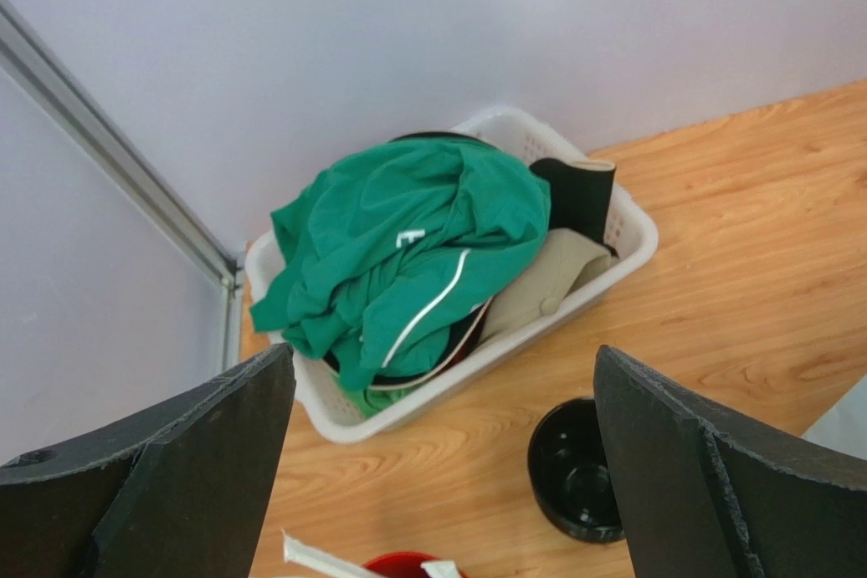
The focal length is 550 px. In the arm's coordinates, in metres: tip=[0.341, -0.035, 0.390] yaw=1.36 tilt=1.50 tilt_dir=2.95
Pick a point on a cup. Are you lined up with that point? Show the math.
Cup: at (569, 469)
Spot straight below the gripper: (541, 574)
Gap right in the image ≈ 0.033 m
Gap up in the image ≈ 0.067 m
Image right, in the arm's axes = (cos(yaw), sin(yaw)) = (cos(1.36), sin(1.36)) = (0.209, 0.978)
Image up, in the arm's axes = (-sin(yaw), cos(yaw)) = (-0.978, 0.209)
Move = gap right × image right + gap up × image up = 0.033 × (0.209, 0.978) + 0.067 × (-0.978, 0.209) = (-0.059, 0.046) m
Goal = tip + move = (0.341, -0.035) + (-0.059, 0.046) = (0.282, 0.011) m
Length of the move = √((-0.059)² + 0.046²) = 0.075 m
Lined up (within 0.02 m)? 0.075 ≥ 0.02, so no
